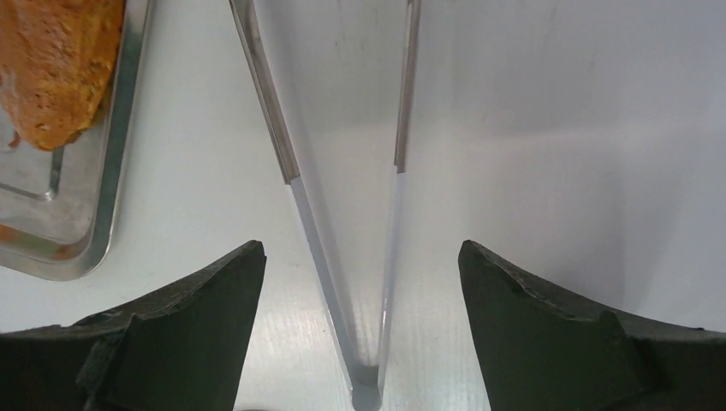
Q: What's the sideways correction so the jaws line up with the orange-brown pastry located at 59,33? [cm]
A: 13.8 cm left
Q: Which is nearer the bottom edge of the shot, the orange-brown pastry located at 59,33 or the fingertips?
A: the fingertips
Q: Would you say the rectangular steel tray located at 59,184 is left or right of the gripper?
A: left
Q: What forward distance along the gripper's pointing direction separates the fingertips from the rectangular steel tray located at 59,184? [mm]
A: ~59 mm
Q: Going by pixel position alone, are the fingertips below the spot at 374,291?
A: no
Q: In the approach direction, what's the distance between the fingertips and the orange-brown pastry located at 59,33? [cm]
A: ~8.5 cm
